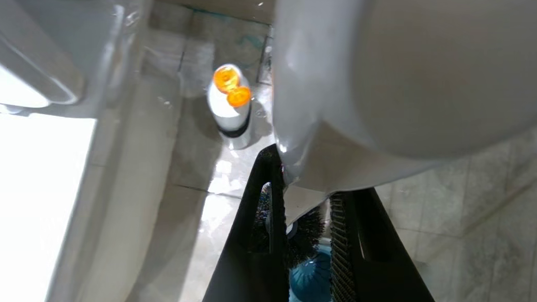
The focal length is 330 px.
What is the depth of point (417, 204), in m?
0.670
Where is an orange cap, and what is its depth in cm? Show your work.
Pixel: (226, 77)
Edges: (215, 85), (236, 72)
Apparent size = sqrt((236 - 215)**2 + (85 - 72)**2) = 25 px
Real size ~ 3.1 cm
Depth = focal length * real size / apparent size = 330 * 3.1 / 25 = 40.9 cm
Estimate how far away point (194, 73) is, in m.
0.688
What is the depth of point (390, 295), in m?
0.075
